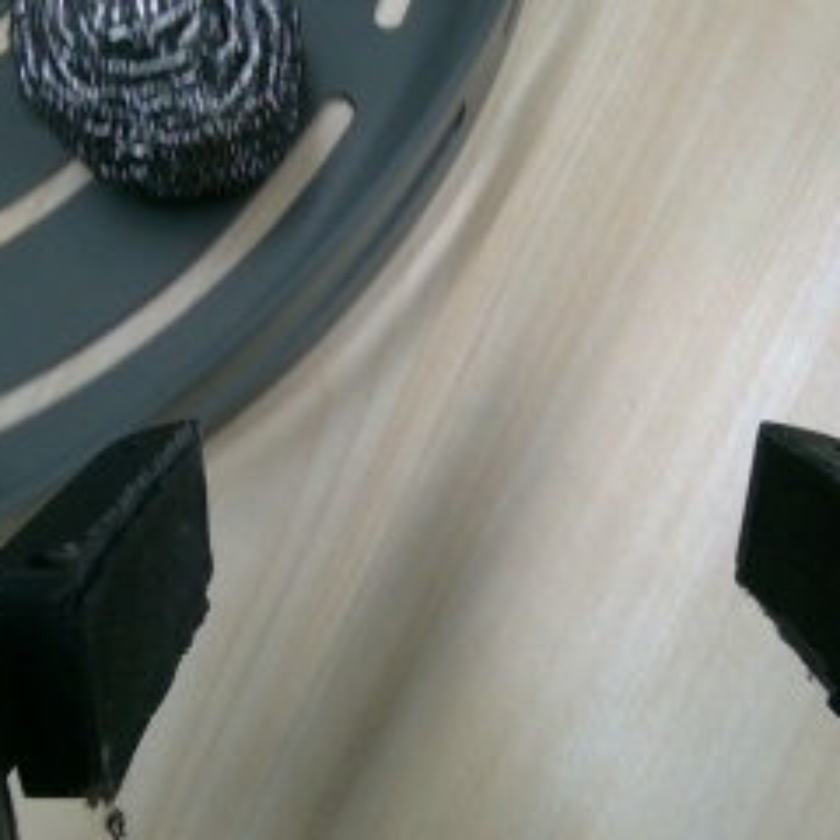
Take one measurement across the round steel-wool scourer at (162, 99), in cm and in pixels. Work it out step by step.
True size ≈ 5.4 cm
Endpoints: (29, 99), (299, 99)
Size in the image = 299 − 29 = 270 px
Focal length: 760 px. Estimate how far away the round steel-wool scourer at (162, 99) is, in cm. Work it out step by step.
Distance from the camera = focal length × true size / size in the image = 760 × 5.4 / 270 = 15.2 cm
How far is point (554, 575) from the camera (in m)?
0.17
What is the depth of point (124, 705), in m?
0.07
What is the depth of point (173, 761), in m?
0.17
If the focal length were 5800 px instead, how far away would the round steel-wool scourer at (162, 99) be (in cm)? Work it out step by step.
Distance from the camera = focal length × true size / size in the image = 5800 × 5.4 / 270 = 116.0 cm
